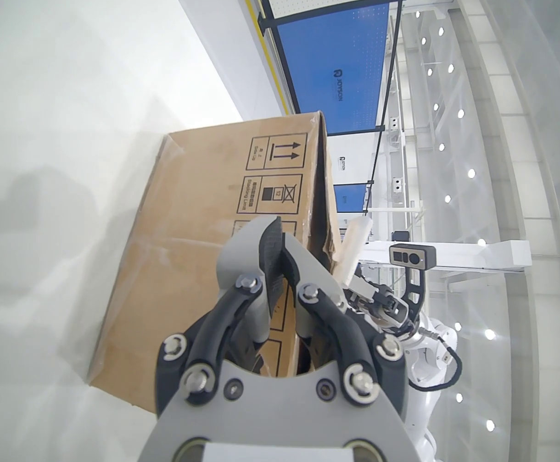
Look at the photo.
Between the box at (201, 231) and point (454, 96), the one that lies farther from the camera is point (454, 96).
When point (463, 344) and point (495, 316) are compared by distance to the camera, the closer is point (495, 316).
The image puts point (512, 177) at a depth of 390 centimetres.
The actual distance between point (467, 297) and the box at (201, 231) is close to 700 centimetres.
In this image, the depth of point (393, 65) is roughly 203 centimetres.
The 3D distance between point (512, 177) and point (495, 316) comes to 294 centimetres.
